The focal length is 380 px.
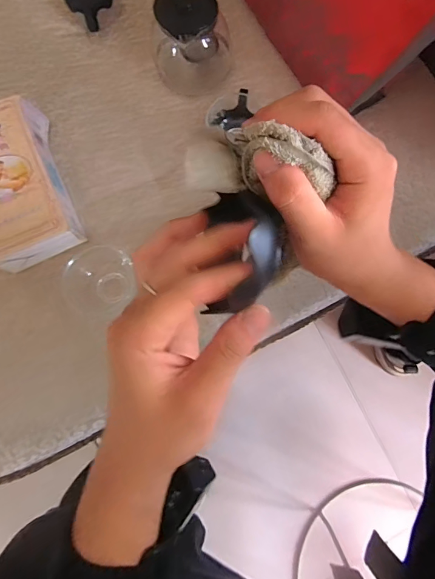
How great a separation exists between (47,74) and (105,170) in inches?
7.23

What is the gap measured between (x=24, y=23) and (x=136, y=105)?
0.757 ft

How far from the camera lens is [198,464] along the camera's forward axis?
320 millimetres

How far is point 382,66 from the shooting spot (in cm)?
39.5

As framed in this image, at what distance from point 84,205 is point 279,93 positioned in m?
0.312

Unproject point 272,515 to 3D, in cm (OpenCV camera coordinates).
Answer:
(11.6, 43.6, 83.4)

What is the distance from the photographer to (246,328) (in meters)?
0.217

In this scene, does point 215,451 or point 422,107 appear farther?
point 215,451

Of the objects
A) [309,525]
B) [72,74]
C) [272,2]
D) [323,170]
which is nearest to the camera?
[323,170]

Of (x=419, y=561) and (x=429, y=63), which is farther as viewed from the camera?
(x=429, y=63)

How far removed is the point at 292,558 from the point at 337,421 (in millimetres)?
261

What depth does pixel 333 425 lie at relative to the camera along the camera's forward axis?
0.829 m

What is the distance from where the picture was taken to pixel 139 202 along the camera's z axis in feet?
1.599

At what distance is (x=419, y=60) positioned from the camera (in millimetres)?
497

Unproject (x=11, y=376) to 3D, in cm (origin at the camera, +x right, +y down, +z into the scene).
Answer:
(-23.4, 9.2, 47.7)

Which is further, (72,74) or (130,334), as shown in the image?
(72,74)

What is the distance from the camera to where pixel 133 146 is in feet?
1.635

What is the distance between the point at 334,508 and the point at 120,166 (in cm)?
76.5

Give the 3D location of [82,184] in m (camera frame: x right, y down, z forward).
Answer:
(-0.178, -0.143, 0.498)

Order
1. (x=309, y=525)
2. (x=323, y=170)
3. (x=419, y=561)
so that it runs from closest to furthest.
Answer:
1. (x=323, y=170)
2. (x=419, y=561)
3. (x=309, y=525)

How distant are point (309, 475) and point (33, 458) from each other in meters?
0.565

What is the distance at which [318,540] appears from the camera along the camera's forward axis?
2.657 ft

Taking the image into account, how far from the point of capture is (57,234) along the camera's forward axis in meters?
0.431
